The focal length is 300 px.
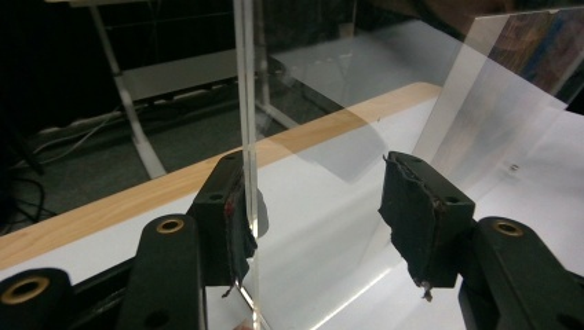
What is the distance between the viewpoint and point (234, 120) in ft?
6.12

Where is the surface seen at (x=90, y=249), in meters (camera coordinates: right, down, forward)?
(-0.178, 0.074, 0.261)

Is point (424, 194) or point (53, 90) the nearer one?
point (424, 194)

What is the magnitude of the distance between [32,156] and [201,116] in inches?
35.11

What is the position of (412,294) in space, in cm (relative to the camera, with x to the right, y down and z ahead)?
(9.0, 9.7, 22.1)

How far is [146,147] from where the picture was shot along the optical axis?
1540mm

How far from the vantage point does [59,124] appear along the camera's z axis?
167.4 centimetres

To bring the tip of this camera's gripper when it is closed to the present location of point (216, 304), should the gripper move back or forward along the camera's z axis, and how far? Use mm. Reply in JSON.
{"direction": "forward", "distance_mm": 105}

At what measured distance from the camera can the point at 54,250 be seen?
0.26 m

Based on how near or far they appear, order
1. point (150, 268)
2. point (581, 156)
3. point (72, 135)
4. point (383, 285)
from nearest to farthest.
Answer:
point (150, 268)
point (383, 285)
point (581, 156)
point (72, 135)

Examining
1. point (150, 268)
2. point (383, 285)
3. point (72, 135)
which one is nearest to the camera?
point (150, 268)

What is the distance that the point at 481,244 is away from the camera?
63 mm

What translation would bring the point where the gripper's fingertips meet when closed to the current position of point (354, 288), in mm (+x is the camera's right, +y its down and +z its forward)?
(37, 84, 109)

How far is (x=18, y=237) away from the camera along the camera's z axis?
0.975 ft

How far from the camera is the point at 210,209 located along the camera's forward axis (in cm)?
7.2

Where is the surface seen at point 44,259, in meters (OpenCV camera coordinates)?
(-0.211, 0.080, 0.253)

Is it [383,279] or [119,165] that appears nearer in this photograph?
[383,279]

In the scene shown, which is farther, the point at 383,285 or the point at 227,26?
the point at 227,26

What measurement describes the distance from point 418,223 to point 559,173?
374 millimetres

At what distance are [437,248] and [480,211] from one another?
265mm

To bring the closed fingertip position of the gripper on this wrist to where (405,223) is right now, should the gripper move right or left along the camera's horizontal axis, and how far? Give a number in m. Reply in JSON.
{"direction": "right", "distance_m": 0.023}

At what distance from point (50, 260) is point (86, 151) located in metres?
1.60

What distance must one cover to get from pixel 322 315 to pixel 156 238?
0.18 meters

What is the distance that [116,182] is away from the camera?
4.491ft

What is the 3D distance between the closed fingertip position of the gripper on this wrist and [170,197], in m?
0.28

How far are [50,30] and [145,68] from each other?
1.503 feet

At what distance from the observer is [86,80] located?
162.1cm
